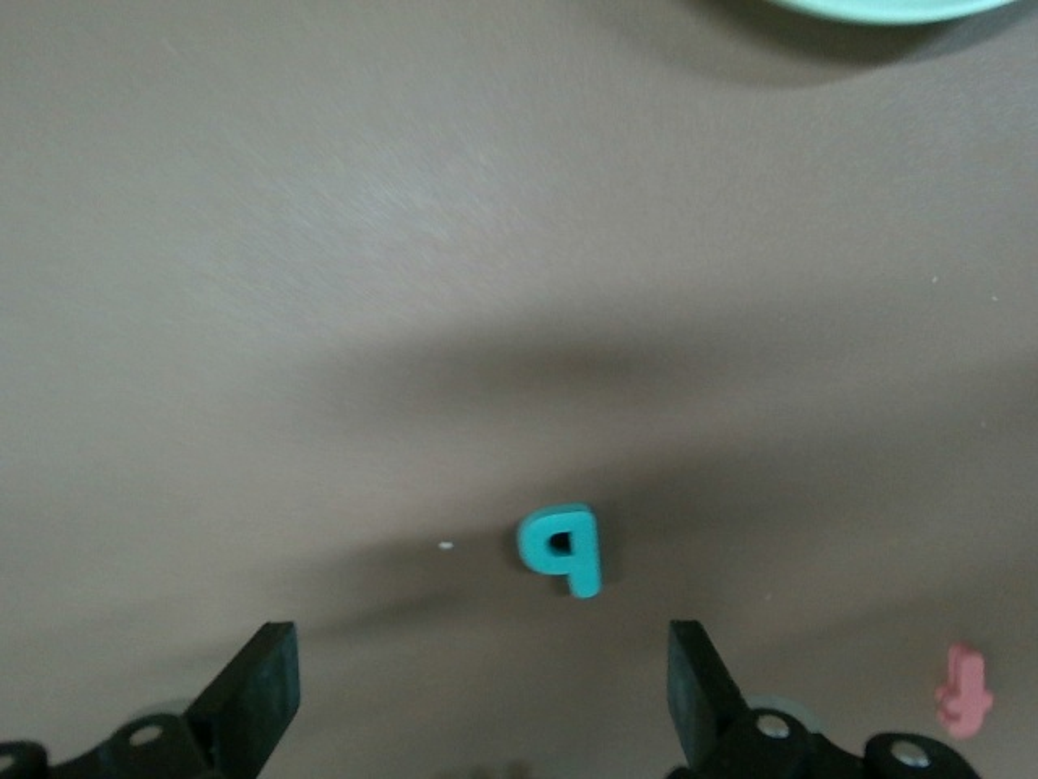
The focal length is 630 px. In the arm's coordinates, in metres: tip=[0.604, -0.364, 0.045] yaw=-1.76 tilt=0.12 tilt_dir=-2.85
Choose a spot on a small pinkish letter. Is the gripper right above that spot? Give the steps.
Small pinkish letter: at (965, 690)
Spot straight below the gripper: (485, 545)
Error right in the image: about 0.179 m
Error up in the image: about -0.066 m
Image right, in the arm's axes = (cos(yaw), sin(yaw)) = (cos(-1.76), sin(-1.76)) = (-0.188, -0.982)
Image up, in the arm's axes = (-sin(yaw), cos(yaw)) = (0.982, -0.188)
Move = error right * image right + error up * image up = 0.179 * (-0.188, -0.982) + (-0.066) * (0.982, -0.188) = (-0.098, -0.163) m
Target = tip + move = (0.604, -0.364) + (-0.098, -0.163) = (0.506, -0.527) m
Distance to move = sqrt((-0.098)^2 + (-0.163)^2) = 0.190 m
Lined up (within 0.02 m)? 0.190 >= 0.02, so no
